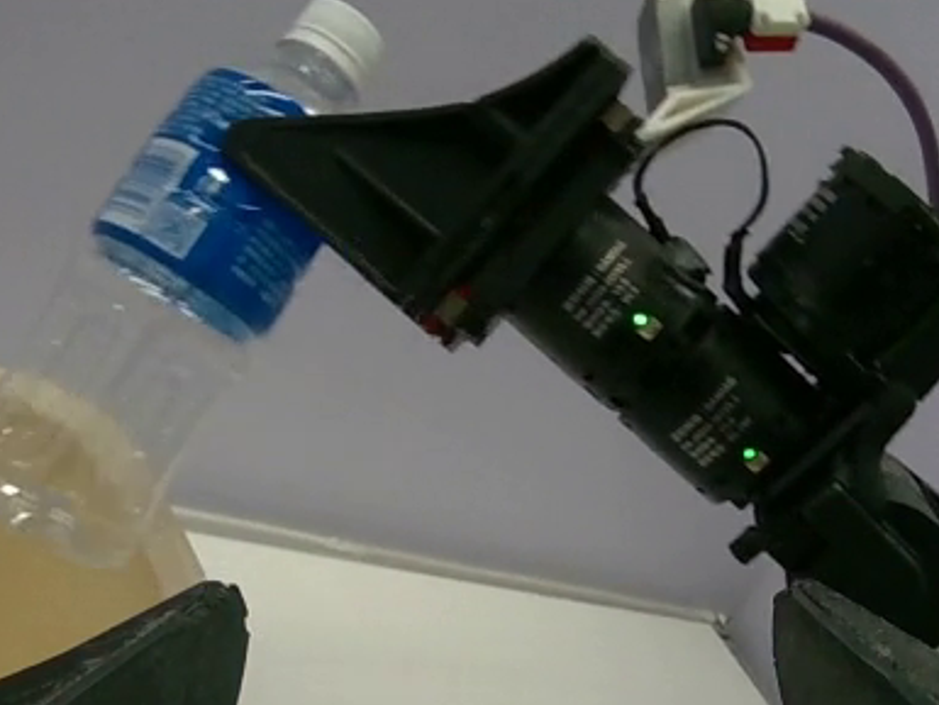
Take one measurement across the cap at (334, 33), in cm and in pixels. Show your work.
Actual size ~ 2.9 cm
Endpoints: (303, 10), (376, 63)
Apparent size = sqrt((376 - 303)**2 + (63 - 10)**2) = 90 px
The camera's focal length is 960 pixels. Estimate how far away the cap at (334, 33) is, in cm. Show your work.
Depth = focal length * actual size / apparent size = 960 * 2.9 / 90 = 30.9 cm
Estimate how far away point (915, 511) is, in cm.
31.9
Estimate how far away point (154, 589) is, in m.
0.364
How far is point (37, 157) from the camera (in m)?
0.651
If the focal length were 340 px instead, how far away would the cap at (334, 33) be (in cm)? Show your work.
Depth = focal length * actual size / apparent size = 340 * 2.9 / 90 = 11.0 cm
